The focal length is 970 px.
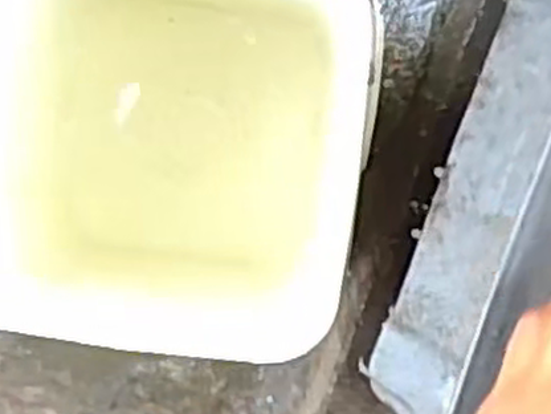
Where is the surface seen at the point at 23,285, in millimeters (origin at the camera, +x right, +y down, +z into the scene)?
(-165, 51, 638)

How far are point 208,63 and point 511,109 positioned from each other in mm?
305

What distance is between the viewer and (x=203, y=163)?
79.8 centimetres

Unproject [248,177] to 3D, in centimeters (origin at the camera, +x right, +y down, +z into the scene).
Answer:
(-2.2, -2.5, 80.2)

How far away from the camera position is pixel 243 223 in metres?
0.81

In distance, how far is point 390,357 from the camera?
1.854ft

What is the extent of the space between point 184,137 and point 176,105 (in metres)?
0.03

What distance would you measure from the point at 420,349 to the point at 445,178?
0.323ft

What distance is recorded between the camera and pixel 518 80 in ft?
1.74

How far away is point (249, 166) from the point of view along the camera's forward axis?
31.44 inches

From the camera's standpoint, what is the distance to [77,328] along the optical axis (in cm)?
61.7

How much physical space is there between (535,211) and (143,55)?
1.377 feet

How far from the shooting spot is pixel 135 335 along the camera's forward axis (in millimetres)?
611

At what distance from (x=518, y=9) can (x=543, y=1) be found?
16 mm

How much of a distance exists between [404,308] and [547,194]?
0.17 meters

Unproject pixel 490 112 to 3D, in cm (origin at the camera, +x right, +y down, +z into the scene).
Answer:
(12.0, -5.3, 53.9)

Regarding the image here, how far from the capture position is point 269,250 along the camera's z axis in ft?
2.68

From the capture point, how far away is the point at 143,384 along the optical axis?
0.89m
